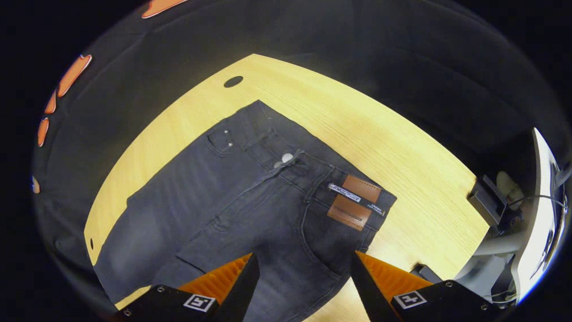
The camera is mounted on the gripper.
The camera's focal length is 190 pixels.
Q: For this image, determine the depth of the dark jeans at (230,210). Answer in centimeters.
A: around 23.2cm
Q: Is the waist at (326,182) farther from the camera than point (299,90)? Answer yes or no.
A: no
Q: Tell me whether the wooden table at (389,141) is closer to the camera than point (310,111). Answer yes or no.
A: yes
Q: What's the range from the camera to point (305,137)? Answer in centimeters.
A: around 27.6cm
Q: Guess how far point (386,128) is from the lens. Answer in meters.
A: around 0.258m
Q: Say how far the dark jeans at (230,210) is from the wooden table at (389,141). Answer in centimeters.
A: around 25.9cm
